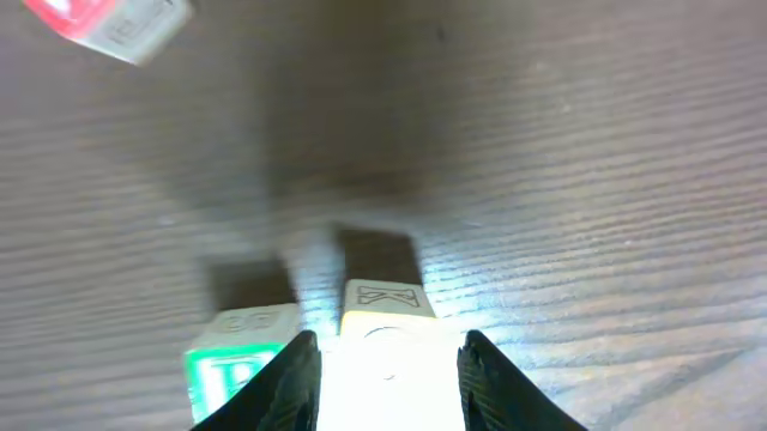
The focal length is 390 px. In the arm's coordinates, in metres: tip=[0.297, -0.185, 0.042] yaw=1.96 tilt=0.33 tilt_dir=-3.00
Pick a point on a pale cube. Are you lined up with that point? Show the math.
Pale cube: at (384, 308)
Spot straight below the gripper: (377, 319)
Offset right in the picture ~ 0.003 m
Offset up in the picture ~ 0.002 m
Picture right, in the arm's axes = (cos(yaw), sin(yaw)) = (cos(1.96), sin(1.96)) = (-0.379, 0.925)
Picture up, in the arm's axes = (-sin(yaw), cos(yaw)) = (-0.925, -0.379)
Move = offset right * picture right + offset up * picture up = 0.003 * (-0.379, 0.925) + 0.002 * (-0.925, -0.379) = (-0.003, 0.002) m
Goal = tip + move = (0.297, -0.185) + (-0.003, 0.002) = (0.294, -0.183) m
Length of the move = sqrt((-0.003)**2 + 0.002**2) = 0.004 m
Lined up (within 0.02 m)? 0.004 < 0.02, so yes
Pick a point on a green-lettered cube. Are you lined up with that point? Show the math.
Green-lettered cube: at (234, 366)
Spot straight below the gripper: (377, 319)
Offset right in the picture ~ -0.043 m
Offset up in the picture ~ -0.015 m
Picture right, in the arm's axes = (cos(yaw), sin(yaw)) = (cos(1.96), sin(1.96)) = (-0.379, 0.925)
Picture up, in the arm's axes = (-sin(yaw), cos(yaw)) = (-0.925, -0.379)
Move = offset right * picture right + offset up * picture up = -0.043 * (-0.379, 0.925) + (-0.015) * (-0.925, -0.379) = (0.030, -0.034) m
Goal = tip + move = (0.297, -0.185) + (0.030, -0.034) = (0.327, -0.219) m
Length of the move = sqrt(0.030**2 + (-0.034)**2) = 0.045 m
Lined up (within 0.02 m)? 0.045 >= 0.02, so no
